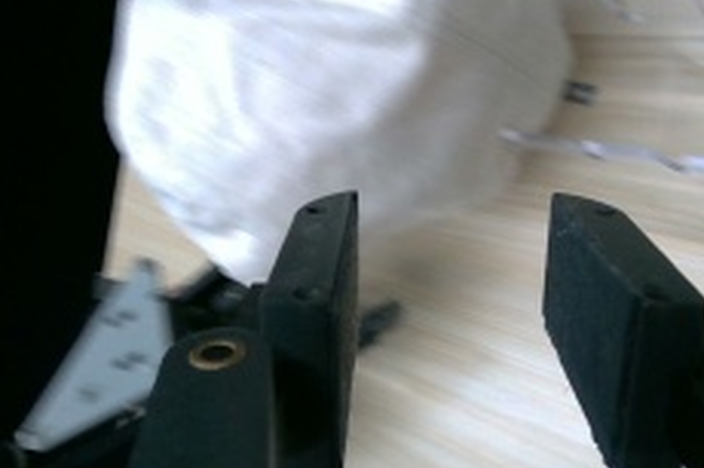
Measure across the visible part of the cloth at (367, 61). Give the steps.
Physical size ≈ 19.5 cm
Endpoints: (114, 61), (570, 61)
Size in pixels = 570 − 114 = 456 px
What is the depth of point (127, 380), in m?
0.293
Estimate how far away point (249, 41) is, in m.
0.238
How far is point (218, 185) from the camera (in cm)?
25.0
